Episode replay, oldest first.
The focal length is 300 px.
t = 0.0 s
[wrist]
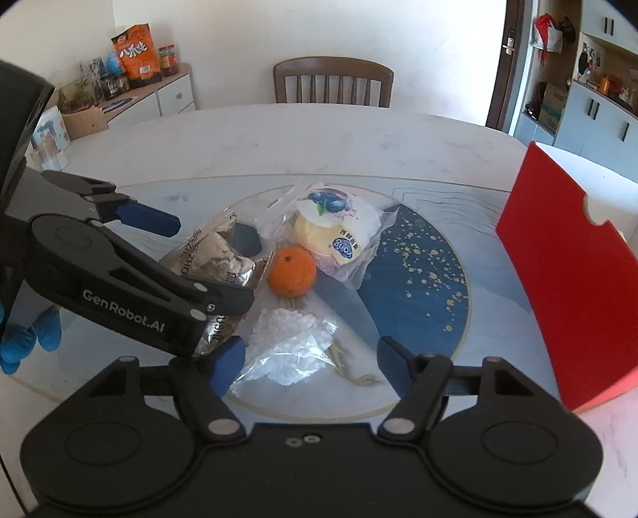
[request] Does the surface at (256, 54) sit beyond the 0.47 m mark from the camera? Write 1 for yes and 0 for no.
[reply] 1
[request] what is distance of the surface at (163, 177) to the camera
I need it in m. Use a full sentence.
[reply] From the lens, the surface at (163, 177) is about 0.355 m away.
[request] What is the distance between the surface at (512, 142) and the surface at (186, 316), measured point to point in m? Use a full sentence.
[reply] A straight line from the surface at (512, 142) to the surface at (186, 316) would be 0.656 m long.
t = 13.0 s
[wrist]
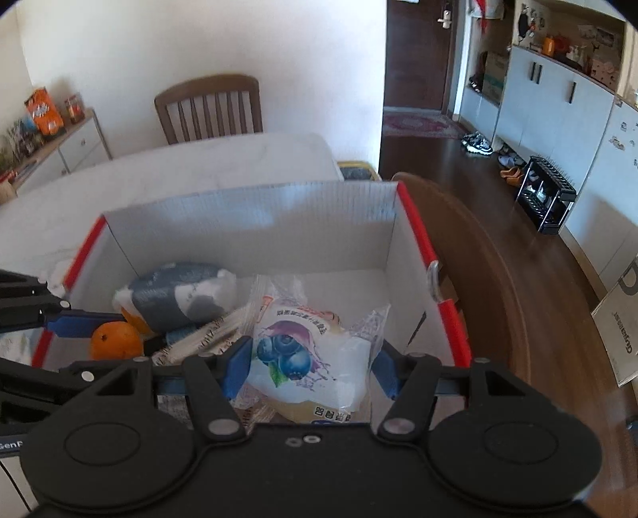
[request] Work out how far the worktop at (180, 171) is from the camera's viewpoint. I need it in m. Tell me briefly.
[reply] The depth of the worktop at (180, 171) is 0.477 m.
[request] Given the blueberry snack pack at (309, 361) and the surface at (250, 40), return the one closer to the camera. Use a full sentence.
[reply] Measured from the camera, the closer of the blueberry snack pack at (309, 361) and the surface at (250, 40) is the blueberry snack pack at (309, 361).
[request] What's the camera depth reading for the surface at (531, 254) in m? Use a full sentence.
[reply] Seen from the camera, the surface at (531, 254) lies at a depth of 1.317 m.
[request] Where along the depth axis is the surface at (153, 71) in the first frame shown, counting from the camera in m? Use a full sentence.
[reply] The depth of the surface at (153, 71) in the first frame shown is 0.801 m.
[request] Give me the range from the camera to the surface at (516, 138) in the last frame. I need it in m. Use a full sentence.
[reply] The depth at the surface at (516, 138) in the last frame is 1.648 m.
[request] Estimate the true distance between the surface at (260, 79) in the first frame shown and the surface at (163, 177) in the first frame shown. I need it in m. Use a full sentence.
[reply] Between the surface at (260, 79) in the first frame shown and the surface at (163, 177) in the first frame shown, the distance is 0.940 m.
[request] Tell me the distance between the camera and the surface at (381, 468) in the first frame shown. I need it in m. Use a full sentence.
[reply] From the lens, the surface at (381, 468) in the first frame shown is about 0.045 m away.
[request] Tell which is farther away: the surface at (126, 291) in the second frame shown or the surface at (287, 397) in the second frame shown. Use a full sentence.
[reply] As for the surface at (126, 291) in the second frame shown and the surface at (287, 397) in the second frame shown, the farther away is the surface at (126, 291) in the second frame shown.
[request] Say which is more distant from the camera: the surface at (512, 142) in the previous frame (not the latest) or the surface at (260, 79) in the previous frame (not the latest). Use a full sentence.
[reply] As for the surface at (512, 142) in the previous frame (not the latest) and the surface at (260, 79) in the previous frame (not the latest), the farther away is the surface at (260, 79) in the previous frame (not the latest).
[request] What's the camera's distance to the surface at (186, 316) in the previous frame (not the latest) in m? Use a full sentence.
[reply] The surface at (186, 316) in the previous frame (not the latest) lies at roughly 0.103 m from the camera.
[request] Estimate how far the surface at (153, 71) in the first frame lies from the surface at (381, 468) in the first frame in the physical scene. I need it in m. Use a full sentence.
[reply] Between the surface at (381, 468) in the first frame and the surface at (153, 71) in the first frame, the distance is 1.249 m.
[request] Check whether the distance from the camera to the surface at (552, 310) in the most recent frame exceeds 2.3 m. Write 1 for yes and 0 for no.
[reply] 0
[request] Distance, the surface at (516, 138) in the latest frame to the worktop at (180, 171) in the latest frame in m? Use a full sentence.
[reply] A straight line from the surface at (516, 138) in the latest frame to the worktop at (180, 171) in the latest frame would be 2.253 m long.
